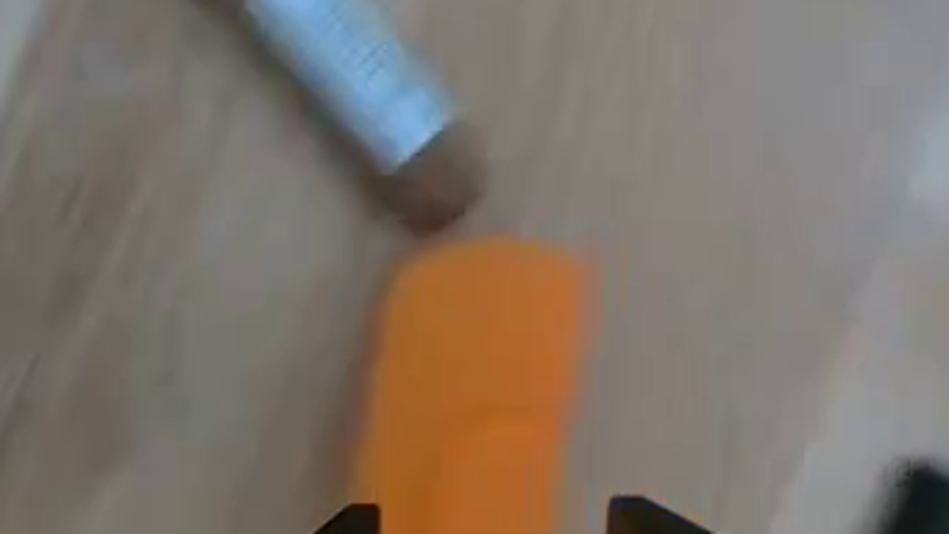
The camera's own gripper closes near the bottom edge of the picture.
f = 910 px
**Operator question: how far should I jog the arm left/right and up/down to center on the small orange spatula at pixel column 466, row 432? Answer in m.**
0.002 metres to the left, 0.004 metres up

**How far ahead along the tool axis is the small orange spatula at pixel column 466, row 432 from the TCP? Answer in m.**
roughly 0.021 metres

